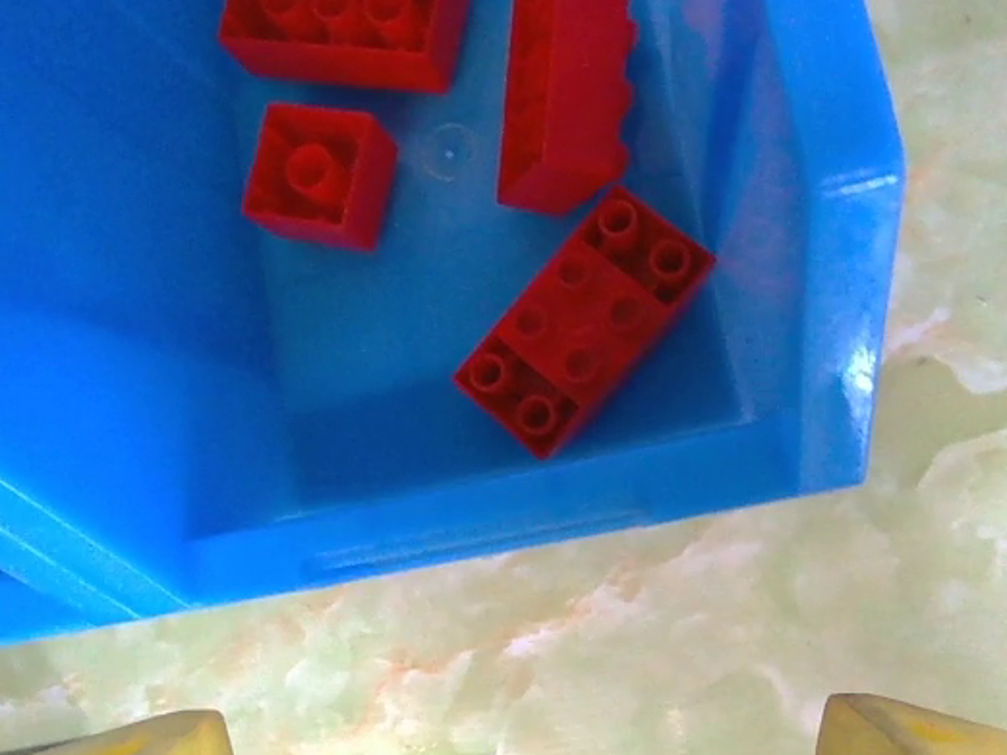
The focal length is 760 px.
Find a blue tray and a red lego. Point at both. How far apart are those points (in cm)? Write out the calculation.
Blue tray: pixel (159, 406), depth ≈ 16.7 cm
Red lego: pixel (627, 275), depth ≈ 18.3 cm
Difference across the image ≈ 11.2 cm
Depth difference = 18.3 − 16.7 = 1.6 cm
Distance = √(difference across the image² + depth difference²) = √(11.2² + 1.6²) = 11.3 cm
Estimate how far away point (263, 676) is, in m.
0.22
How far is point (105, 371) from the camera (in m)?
0.15
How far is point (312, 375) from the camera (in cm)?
22.0
